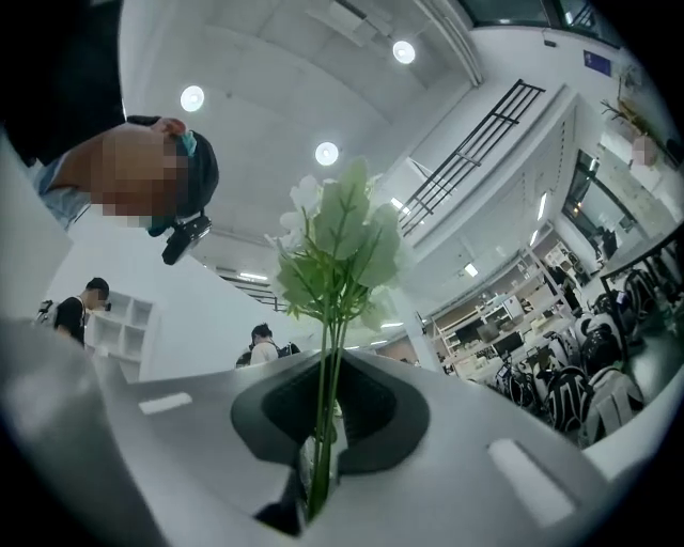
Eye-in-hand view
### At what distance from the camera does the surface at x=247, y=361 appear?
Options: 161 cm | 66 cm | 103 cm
161 cm

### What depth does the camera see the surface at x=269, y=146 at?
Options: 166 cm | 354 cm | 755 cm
354 cm

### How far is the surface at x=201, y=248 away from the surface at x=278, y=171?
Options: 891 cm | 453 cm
453 cm

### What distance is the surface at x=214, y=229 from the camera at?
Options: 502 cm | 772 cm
502 cm

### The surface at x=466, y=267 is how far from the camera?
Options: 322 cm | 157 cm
322 cm

